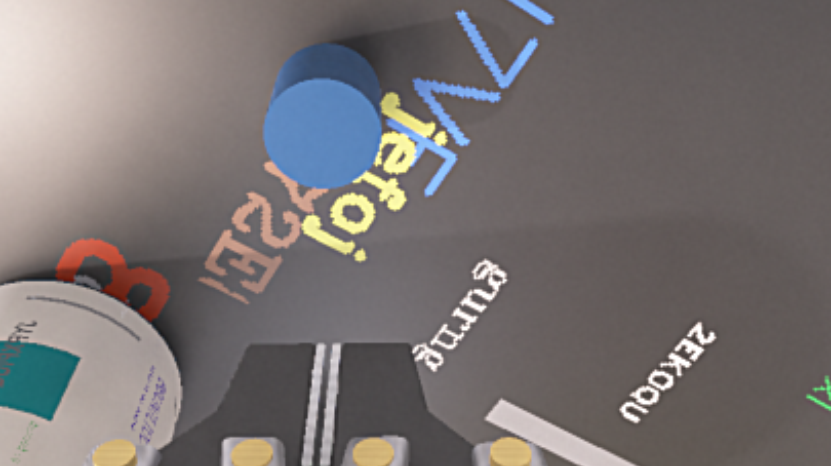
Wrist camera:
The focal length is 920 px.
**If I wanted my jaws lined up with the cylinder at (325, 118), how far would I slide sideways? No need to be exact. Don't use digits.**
Left: seven millimetres

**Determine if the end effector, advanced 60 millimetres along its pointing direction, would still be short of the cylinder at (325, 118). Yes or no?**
Yes

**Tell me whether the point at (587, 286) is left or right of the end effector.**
Right

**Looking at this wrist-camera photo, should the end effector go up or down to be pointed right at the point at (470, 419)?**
Down

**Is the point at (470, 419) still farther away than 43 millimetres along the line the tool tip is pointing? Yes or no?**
Yes

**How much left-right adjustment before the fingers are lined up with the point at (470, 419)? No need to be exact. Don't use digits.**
Right: thirty millimetres

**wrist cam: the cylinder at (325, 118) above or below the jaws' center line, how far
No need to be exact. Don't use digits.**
Up: eight millimetres

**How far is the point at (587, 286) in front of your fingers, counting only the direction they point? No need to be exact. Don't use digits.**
One hundred seven millimetres

